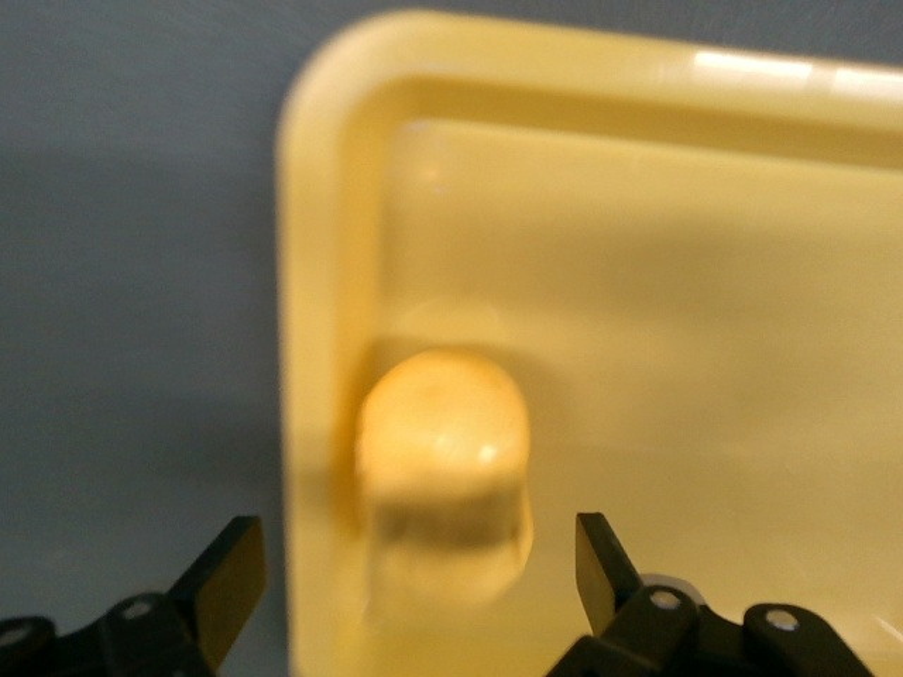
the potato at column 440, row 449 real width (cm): 5
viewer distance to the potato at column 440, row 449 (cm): 16
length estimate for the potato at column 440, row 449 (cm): 9
